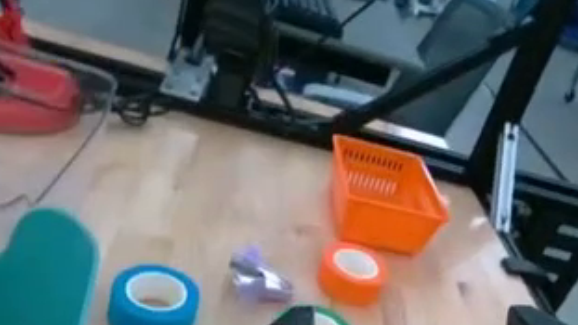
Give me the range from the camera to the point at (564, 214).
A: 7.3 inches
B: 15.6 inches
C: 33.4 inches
C
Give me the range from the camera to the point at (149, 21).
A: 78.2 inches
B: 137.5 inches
B
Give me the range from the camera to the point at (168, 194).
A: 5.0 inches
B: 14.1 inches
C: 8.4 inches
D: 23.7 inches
D
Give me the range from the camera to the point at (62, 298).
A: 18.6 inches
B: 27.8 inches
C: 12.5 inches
C
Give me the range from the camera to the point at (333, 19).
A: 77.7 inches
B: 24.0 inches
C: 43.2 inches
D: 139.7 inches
C
